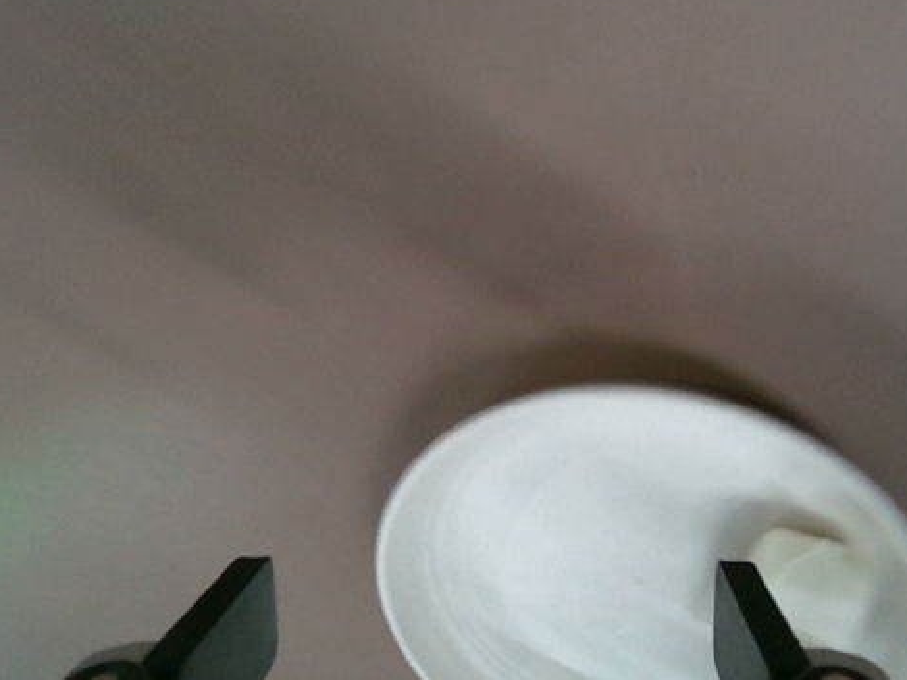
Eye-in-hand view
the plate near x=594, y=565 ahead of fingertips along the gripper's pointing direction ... 0.13 meters.
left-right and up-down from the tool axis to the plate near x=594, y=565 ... Right 0.03 meters / down 0.04 meters.
